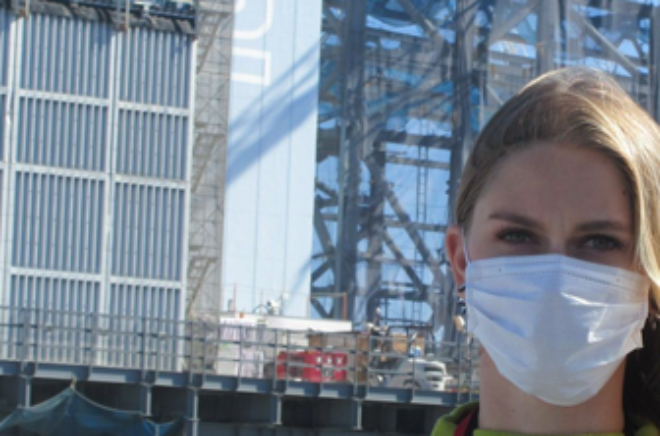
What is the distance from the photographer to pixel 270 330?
40028mm

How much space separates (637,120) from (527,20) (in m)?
49.6

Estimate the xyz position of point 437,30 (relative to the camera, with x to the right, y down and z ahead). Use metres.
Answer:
(3.44, -5.99, 51.57)

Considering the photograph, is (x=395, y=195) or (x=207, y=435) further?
(x=395, y=195)

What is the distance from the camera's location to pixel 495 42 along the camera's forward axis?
5230cm

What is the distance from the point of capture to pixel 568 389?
13.4ft

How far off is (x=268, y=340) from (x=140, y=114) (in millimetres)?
7037

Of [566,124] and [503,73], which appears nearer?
[566,124]

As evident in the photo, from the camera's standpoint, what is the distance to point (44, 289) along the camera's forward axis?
126ft

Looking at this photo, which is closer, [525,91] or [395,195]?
[525,91]

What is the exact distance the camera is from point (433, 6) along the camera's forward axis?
2037 inches

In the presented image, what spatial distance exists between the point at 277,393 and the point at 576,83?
31.3 meters

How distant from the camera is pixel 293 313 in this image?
154 ft

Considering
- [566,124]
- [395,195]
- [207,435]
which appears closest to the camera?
[566,124]

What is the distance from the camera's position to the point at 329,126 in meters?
50.7

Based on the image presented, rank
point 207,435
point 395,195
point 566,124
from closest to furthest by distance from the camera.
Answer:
point 566,124 < point 207,435 < point 395,195

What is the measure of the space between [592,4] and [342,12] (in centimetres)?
879

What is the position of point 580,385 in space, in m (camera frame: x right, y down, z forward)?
(0.65, 0.43, 4.08)

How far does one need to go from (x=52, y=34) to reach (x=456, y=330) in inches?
642

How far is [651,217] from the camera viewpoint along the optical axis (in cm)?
413

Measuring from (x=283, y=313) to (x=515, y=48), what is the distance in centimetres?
1288

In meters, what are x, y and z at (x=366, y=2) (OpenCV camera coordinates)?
(1.17, -6.75, 50.96)

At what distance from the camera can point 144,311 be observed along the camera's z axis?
39054mm
